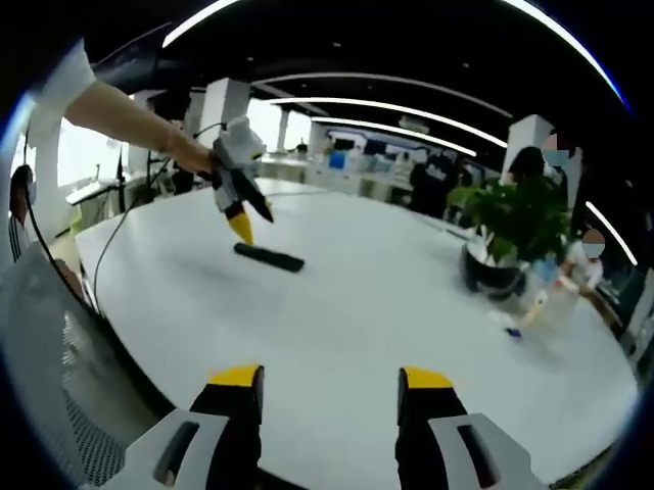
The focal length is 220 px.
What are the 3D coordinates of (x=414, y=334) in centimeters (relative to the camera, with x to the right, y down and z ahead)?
(12.3, 10.0, 28.1)

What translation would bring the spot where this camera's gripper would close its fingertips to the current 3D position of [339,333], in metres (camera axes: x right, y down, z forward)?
(0.003, 0.033, 0.140)

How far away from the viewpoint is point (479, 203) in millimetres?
440

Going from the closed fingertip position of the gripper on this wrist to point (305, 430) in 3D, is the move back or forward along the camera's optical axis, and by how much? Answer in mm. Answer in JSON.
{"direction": "forward", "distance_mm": 23}

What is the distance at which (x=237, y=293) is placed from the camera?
301mm

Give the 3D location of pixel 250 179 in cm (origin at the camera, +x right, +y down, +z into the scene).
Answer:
(-14.2, -15.6, 35.6)

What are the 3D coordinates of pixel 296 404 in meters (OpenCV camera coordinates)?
(-0.030, 0.134, 0.173)

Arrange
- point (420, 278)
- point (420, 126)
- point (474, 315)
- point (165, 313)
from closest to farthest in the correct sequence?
1. point (165, 313)
2. point (474, 315)
3. point (420, 278)
4. point (420, 126)

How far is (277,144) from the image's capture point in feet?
15.252

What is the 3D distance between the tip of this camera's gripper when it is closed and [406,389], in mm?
54

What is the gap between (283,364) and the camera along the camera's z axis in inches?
8.36

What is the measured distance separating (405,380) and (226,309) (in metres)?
0.253

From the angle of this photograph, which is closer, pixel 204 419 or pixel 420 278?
pixel 204 419

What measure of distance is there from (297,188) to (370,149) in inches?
162.23

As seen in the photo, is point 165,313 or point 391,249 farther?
point 391,249

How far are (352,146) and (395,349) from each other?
202.69 inches

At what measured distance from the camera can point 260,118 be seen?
392.2 centimetres

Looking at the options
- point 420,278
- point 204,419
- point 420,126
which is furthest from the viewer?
point 420,126

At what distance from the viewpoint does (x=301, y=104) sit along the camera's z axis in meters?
4.284

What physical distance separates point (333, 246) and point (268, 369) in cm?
34.1

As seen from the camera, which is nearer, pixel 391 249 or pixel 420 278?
pixel 420 278

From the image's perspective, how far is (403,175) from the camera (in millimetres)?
3547

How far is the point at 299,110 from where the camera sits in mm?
4378

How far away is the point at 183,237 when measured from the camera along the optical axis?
432 mm

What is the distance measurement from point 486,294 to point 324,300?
38.5cm

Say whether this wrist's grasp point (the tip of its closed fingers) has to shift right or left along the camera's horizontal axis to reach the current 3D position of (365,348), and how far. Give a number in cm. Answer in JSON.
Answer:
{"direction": "right", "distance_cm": 3.4}

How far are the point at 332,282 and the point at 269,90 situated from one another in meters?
5.227
